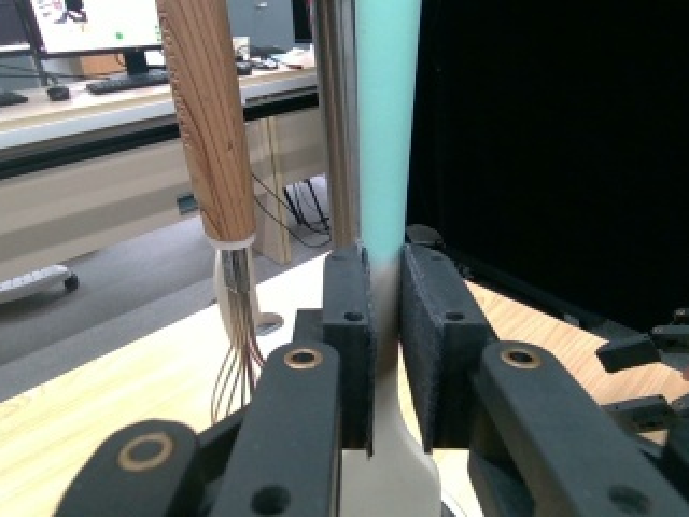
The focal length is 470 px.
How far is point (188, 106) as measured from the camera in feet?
0.425

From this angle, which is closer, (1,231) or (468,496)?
(468,496)

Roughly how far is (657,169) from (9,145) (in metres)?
1.409

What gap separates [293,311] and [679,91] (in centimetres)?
74.3

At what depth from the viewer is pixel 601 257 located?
3.226 feet

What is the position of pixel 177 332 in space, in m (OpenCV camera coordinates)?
(-0.204, 0.091, 0.564)

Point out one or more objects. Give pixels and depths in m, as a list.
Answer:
- teal handle (388, 130): 0.091 m
- whisk (209, 119): 0.130 m

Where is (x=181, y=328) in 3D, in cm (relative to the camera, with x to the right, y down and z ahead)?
(-20.1, 8.6, 56.9)

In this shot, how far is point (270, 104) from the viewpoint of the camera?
131.2cm

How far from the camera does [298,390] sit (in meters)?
0.063

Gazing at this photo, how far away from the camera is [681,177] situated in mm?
829

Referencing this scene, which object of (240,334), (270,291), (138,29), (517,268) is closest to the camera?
(240,334)

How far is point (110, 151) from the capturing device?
3.352 ft

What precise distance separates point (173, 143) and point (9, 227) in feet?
1.650

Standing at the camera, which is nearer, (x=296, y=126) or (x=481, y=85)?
(x=481, y=85)

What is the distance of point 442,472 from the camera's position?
1.248ft

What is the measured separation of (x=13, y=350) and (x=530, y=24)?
5.626 feet

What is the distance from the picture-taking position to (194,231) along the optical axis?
2.155 m
